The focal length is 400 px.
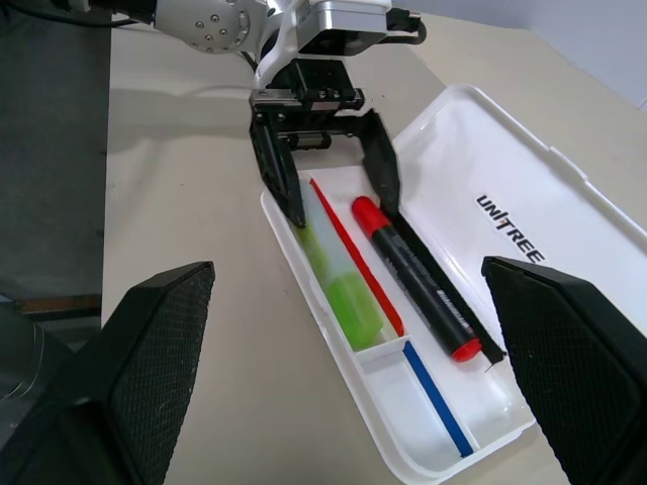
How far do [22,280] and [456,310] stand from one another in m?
1.023

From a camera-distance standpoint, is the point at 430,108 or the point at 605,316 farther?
the point at 430,108

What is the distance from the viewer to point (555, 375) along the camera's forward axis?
0.072 metres

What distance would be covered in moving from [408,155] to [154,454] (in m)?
0.297

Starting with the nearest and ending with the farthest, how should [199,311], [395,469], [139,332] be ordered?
[139,332] < [199,311] < [395,469]

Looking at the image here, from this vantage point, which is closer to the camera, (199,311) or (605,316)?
(605,316)

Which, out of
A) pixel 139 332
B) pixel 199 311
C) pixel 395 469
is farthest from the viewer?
pixel 395 469

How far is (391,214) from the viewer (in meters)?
0.297

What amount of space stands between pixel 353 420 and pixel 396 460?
27 mm

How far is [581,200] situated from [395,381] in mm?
161

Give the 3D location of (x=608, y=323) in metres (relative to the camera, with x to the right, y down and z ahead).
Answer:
(0.047, 0.013, 0.064)

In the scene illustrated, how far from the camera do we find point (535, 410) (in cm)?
7.8

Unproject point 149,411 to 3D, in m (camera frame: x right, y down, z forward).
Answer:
(-0.027, 0.027, 0.064)

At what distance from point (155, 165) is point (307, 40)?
149mm

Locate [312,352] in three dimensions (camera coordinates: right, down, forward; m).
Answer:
(-0.003, 0.061, 0.222)

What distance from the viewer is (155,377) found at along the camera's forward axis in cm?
6.6

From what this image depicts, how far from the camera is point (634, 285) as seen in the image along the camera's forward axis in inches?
8.67

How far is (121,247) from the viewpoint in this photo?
24.5 centimetres

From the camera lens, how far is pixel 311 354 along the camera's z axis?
0.221 m

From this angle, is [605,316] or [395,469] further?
[395,469]

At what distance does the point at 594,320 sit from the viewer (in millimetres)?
64

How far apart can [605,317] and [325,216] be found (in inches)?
8.62

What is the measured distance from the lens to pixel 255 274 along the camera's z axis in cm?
25.0
